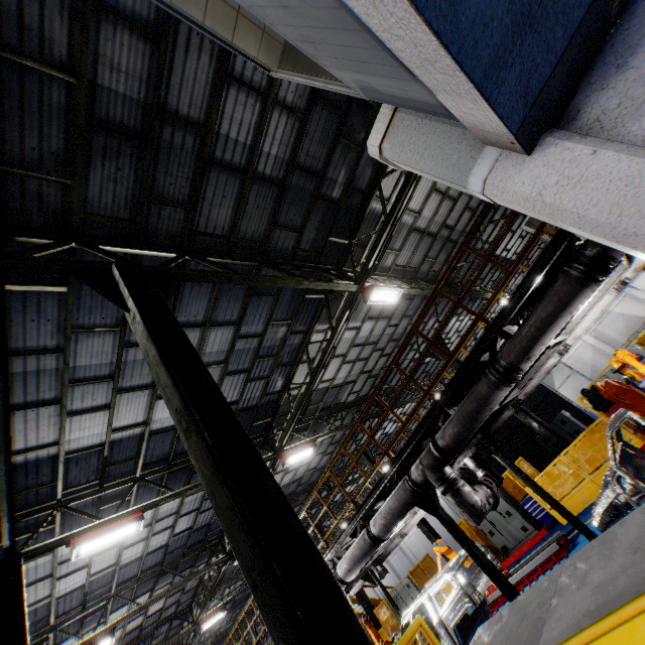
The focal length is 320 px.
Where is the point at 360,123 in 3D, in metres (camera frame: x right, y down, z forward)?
(0.90, -4.77, 7.72)

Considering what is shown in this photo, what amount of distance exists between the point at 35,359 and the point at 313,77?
7.04 m

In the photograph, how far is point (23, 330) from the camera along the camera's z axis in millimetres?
5883

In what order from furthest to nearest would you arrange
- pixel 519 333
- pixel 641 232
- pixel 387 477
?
pixel 387 477
pixel 519 333
pixel 641 232

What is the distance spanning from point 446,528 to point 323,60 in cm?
811

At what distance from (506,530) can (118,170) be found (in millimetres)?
18506

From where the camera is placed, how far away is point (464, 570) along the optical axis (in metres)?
9.45

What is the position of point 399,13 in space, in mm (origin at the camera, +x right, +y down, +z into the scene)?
(312, -1250, 1305)

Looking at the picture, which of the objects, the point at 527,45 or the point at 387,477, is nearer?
the point at 527,45

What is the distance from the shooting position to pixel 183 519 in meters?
13.4

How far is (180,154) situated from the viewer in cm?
581

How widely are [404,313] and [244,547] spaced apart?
13.4 metres

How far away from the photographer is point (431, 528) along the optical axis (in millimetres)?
16516

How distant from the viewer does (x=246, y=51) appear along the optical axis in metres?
3.78

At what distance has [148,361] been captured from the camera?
398 centimetres

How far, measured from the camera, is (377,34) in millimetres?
1578

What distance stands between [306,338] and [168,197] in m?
6.37

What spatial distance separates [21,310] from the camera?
224 inches

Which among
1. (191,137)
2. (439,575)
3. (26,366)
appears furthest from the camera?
(439,575)

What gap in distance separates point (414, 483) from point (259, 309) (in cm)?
581

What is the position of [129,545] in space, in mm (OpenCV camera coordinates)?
(-7186, 8312, 12008)

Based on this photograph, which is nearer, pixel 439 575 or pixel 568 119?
pixel 568 119

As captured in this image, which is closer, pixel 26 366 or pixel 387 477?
pixel 26 366
